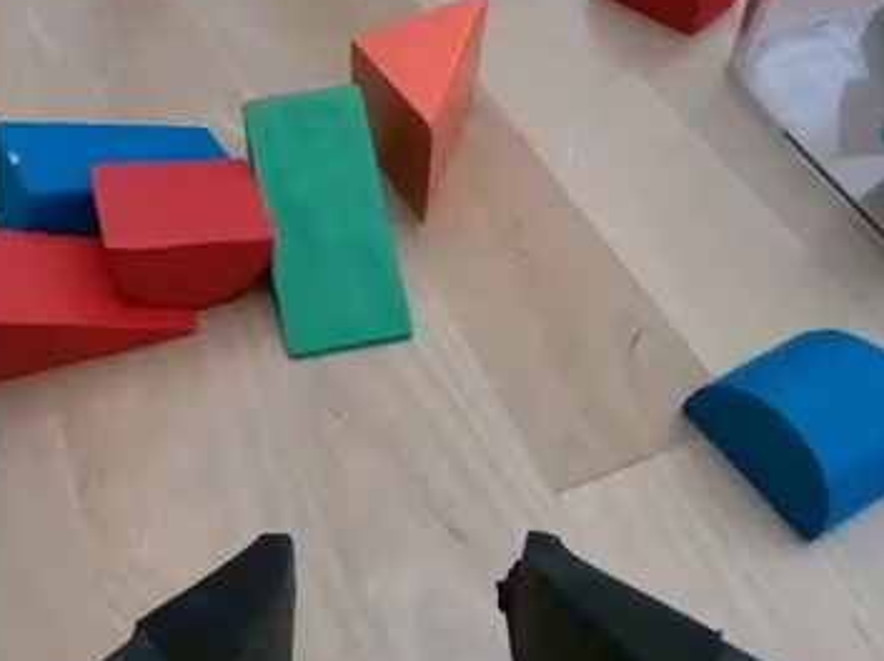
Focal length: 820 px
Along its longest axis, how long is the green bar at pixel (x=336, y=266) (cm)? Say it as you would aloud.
six centimetres

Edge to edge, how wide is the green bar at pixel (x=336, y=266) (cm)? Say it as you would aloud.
three centimetres

